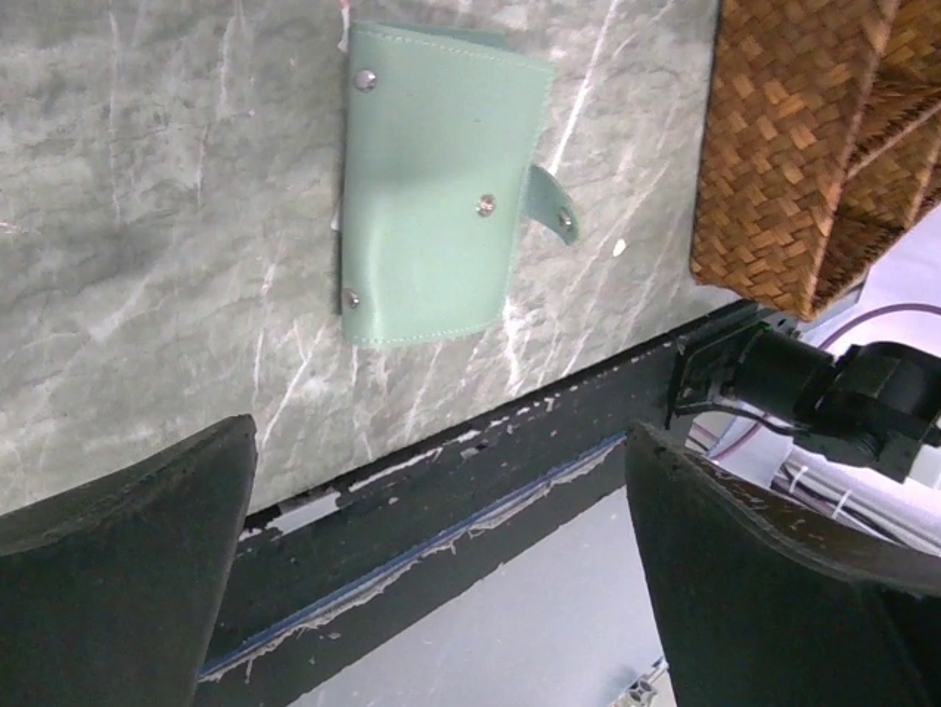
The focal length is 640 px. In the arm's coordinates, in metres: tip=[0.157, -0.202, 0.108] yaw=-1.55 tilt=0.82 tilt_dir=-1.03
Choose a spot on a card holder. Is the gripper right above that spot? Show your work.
Card holder: at (446, 183)
Going straight down, the gripper lands at: (243, 300)
Error right in the picture ≈ 0.067 m
Error up in the picture ≈ 0.033 m
Picture right, in the arm's axes = (cos(yaw), sin(yaw)) = (cos(-1.55), sin(-1.55)) = (0.021, -1.000)
Picture up, in the arm's axes = (-sin(yaw), cos(yaw)) = (1.000, 0.021)
Move = error right × picture right + error up × picture up = 0.067 × (0.021, -1.000) + 0.033 × (1.000, 0.021) = (0.034, -0.066) m
Target = tip + move = (0.157, -0.202) + (0.034, -0.066) = (0.191, -0.268) m
Distance to move = √(0.034² + (-0.066)²) = 0.074 m
Lined up (within 0.02 m)? 0.074 ≥ 0.02, so no
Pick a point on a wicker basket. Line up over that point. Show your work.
Wicker basket: at (854, 95)
Going straight down, the gripper lands at: (243, 300)
Error right in the picture ≈ 0.265 m
Error up in the picture ≈ 0.052 m
Picture right, in the arm's axes = (cos(yaw), sin(yaw)) = (cos(-1.55), sin(-1.55)) = (0.021, -1.000)
Picture up, in the arm's axes = (-sin(yaw), cos(yaw)) = (1.000, 0.021)
Move = error right × picture right + error up × picture up = 0.265 × (0.021, -1.000) + 0.052 × (1.000, 0.021) = (0.058, -0.264) m
Target = tip + move = (0.157, -0.202) + (0.058, -0.264) = (0.215, -0.466) m
Distance to move = √(0.058² + (-0.264)²) = 0.270 m
Lined up before moving (within 0.02 m)? 0.270 ≥ 0.02, so no
